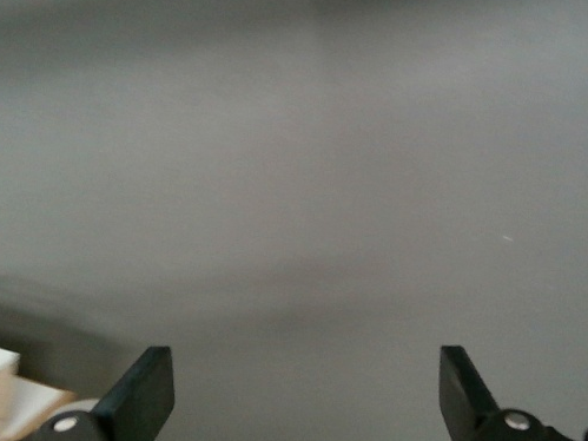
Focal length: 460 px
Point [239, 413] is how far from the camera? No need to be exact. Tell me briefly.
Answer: The camera is 0.70 m from point [239, 413].
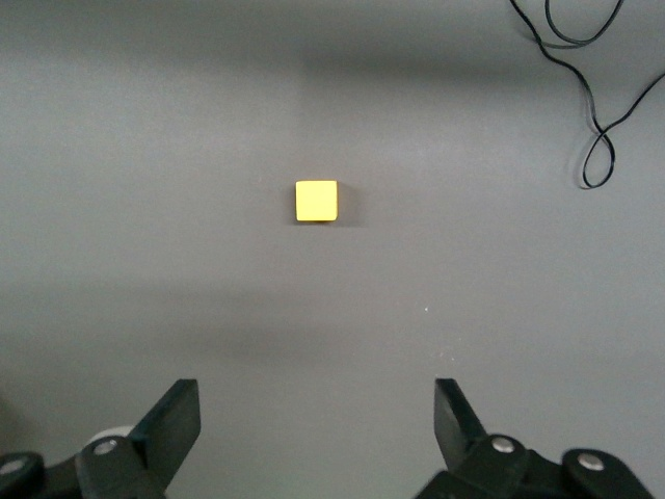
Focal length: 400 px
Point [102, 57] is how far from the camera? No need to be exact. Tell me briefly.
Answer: The camera is 0.54 m from point [102, 57].
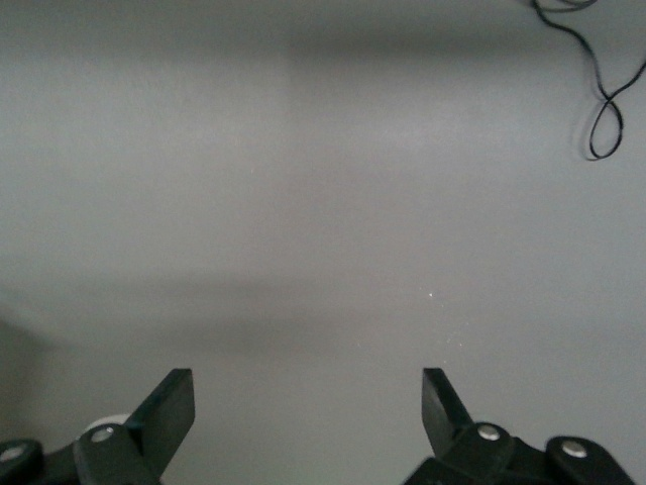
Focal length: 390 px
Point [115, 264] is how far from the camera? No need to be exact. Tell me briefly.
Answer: The camera is 0.57 m from point [115, 264].
